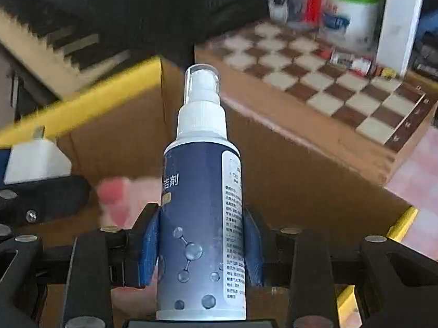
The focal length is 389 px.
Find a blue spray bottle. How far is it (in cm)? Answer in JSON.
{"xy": [202, 223], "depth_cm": 11.6}
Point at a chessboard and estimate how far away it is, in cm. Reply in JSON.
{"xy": [322, 83], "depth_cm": 42.3}
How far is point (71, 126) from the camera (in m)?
0.29
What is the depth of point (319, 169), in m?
0.24
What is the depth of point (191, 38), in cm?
52.2
